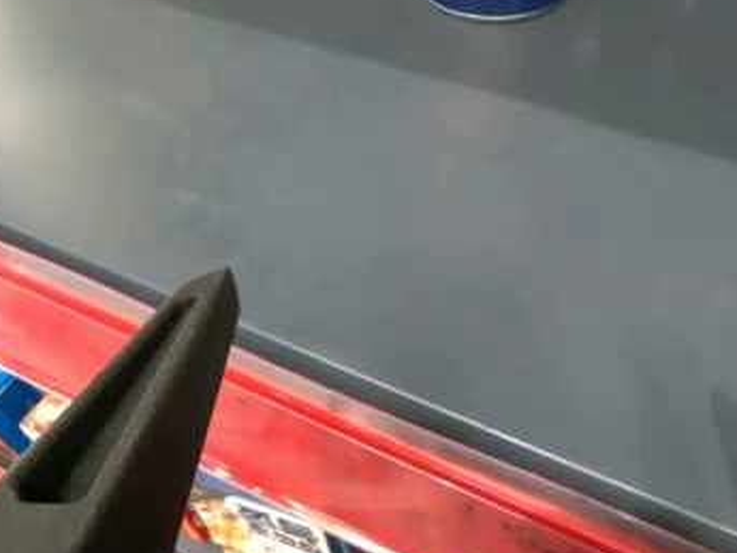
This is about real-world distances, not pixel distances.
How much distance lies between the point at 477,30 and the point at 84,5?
16.5cm

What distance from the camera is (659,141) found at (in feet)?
0.805

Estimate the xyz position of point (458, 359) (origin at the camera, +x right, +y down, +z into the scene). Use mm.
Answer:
(25, 23, 192)

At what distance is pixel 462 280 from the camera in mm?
211

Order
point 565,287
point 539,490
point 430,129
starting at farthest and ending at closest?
point 430,129 > point 565,287 > point 539,490

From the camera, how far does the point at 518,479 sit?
0.539 ft

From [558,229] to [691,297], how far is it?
1.85 inches

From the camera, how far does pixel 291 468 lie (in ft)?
0.640

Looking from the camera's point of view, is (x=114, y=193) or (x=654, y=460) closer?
(x=654, y=460)

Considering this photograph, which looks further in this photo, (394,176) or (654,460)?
(394,176)

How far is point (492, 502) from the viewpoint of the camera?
166 mm

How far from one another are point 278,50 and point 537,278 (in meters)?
0.153

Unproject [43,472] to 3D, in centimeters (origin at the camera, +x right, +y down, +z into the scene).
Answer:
(-3.6, 2.2, 8.2)

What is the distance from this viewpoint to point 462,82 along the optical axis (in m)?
0.276

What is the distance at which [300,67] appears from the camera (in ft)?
0.938

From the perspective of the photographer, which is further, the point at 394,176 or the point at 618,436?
the point at 394,176

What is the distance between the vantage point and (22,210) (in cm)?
24.1

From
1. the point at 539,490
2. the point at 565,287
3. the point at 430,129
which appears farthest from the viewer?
the point at 430,129

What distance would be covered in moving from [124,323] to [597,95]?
188mm

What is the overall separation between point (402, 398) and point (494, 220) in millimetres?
73

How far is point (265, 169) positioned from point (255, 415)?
3.64 inches

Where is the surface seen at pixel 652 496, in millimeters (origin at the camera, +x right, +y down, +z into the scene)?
(69, 53, 158)

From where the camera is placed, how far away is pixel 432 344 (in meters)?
0.196
